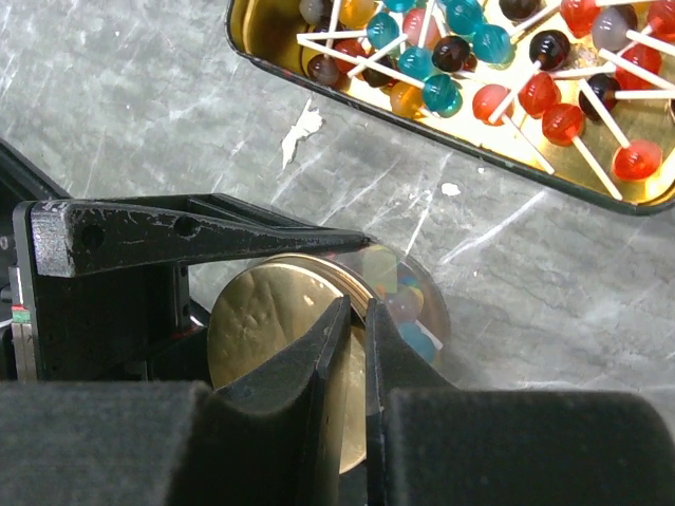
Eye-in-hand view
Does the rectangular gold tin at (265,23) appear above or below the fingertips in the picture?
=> above
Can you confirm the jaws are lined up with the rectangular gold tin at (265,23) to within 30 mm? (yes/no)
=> no
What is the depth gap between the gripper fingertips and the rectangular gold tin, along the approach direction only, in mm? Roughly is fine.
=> 112 mm
